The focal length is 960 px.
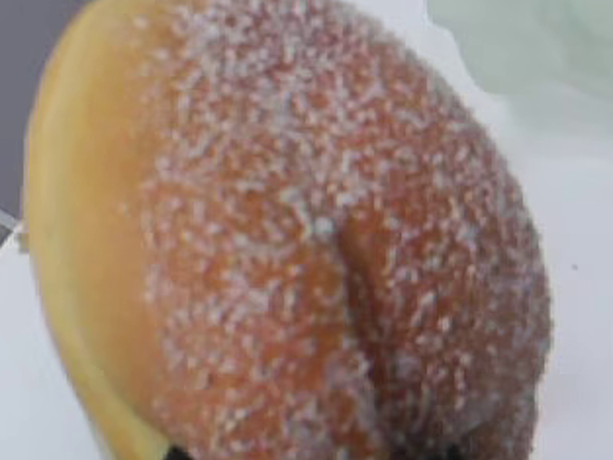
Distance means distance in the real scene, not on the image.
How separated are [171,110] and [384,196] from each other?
25mm

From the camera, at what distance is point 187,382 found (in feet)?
0.310

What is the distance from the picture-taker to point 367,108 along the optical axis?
0.109 metres

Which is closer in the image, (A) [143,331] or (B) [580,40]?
(A) [143,331]

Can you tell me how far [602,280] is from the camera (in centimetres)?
48.4

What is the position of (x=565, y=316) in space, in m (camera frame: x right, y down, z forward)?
(0.131, 0.044, 0.487)

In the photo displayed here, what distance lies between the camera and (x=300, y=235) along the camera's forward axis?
3.81 inches

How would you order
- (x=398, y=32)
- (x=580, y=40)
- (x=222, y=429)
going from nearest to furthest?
(x=222, y=429)
(x=580, y=40)
(x=398, y=32)

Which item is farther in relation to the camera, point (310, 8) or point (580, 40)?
point (580, 40)

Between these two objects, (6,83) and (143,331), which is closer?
(143,331)

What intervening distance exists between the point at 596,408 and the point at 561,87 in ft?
0.625

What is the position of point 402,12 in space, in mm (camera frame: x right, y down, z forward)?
(64, -146, 650)

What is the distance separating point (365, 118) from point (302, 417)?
0.116ft

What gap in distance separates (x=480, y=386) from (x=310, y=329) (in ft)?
0.081

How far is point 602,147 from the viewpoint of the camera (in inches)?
20.35

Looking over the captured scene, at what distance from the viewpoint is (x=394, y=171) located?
106 mm

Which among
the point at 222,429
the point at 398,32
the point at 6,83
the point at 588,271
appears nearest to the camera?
the point at 222,429

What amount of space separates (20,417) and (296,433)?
2.167ft

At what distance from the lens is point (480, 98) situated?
1.903 ft

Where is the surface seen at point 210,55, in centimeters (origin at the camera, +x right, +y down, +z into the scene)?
(-1.1, -2.0, 10.9)

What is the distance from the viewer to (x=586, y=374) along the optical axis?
1.533 feet

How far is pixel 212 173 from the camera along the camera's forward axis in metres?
0.100
